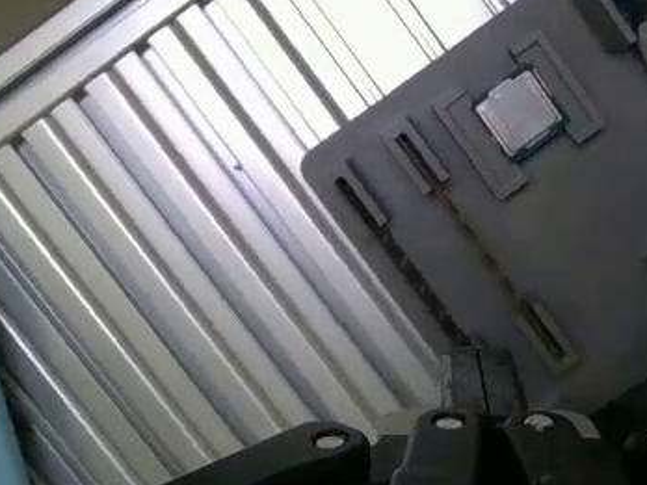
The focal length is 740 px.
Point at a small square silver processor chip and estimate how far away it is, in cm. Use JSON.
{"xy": [519, 110], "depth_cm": 35.7}
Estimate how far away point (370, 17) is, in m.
0.370
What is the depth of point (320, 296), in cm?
37.8
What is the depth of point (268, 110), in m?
0.372
